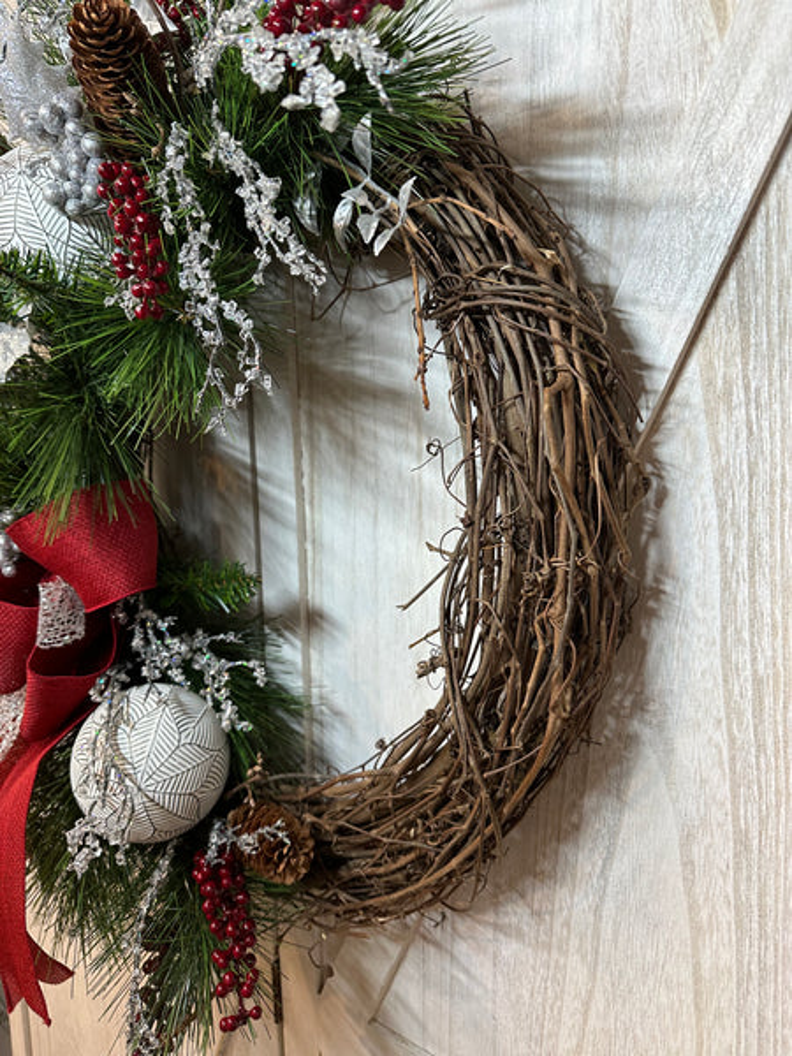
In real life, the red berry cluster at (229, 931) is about 0.10 m long.
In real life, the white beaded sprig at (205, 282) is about 0.15 m long.
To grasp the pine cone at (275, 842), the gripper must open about 0.06 m.
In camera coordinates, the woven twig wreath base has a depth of 0.81 m.
